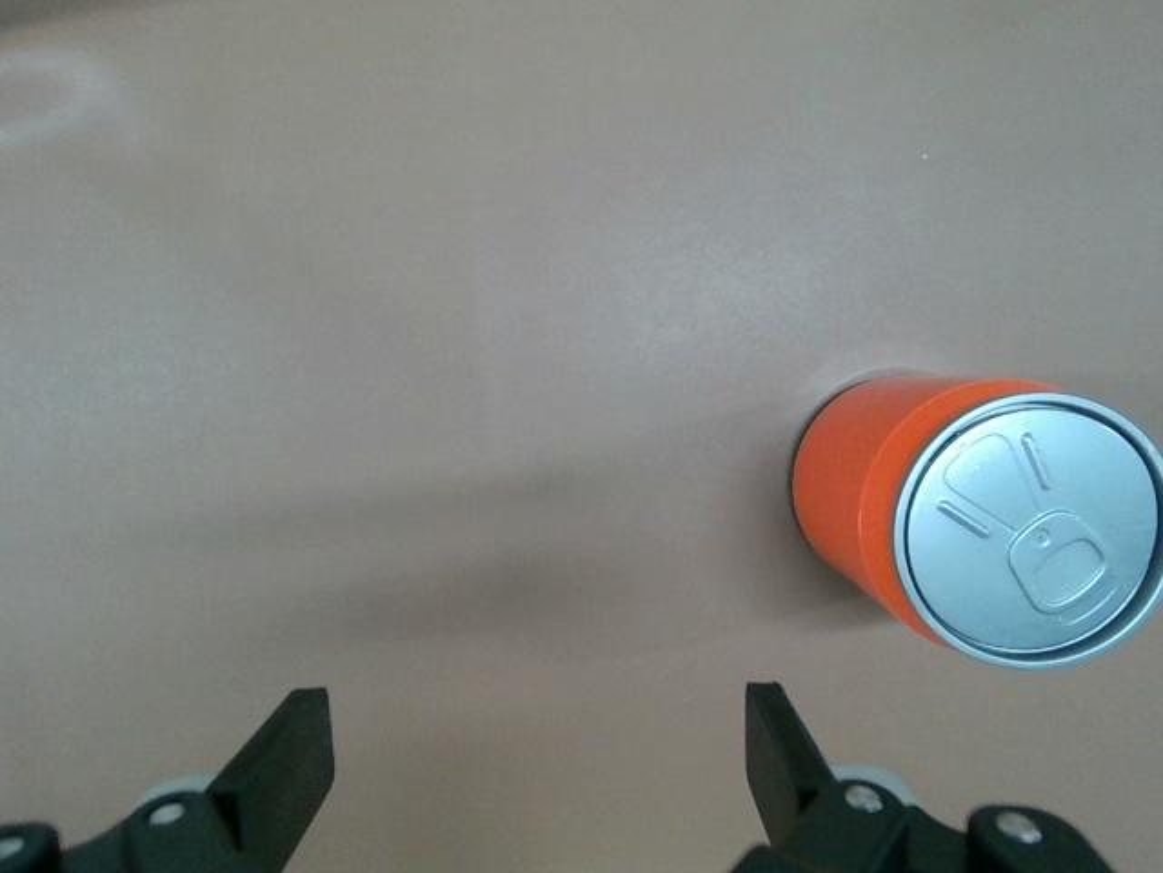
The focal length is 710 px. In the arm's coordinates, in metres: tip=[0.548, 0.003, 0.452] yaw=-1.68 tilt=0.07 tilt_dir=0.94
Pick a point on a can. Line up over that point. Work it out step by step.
Can: at (987, 504)
Going straight down, the gripper lands at: (600, 464)
Gap right in the image ≈ 0.235 m
Gap up in the image ≈ -0.001 m
Image right, in the arm's axes = (cos(yaw), sin(yaw)) = (cos(-1.68), sin(-1.68)) = (-0.109, -0.994)
Image up, in the arm's axes = (-sin(yaw), cos(yaw)) = (0.994, -0.109)
Move = gap right × image right + gap up × image up = 0.235 × (-0.109, -0.994) + (-0.001) × (0.994, -0.109) = (-0.027, -0.233) m
Target = tip + move = (0.548, 0.003) + (-0.027, -0.233) = (0.521, -0.230) m
Distance to move = √((-0.027)² + (-0.233)²) = 0.235 m
Lined up to begin with (within 0.02 m)? 0.235 ≥ 0.02, so no
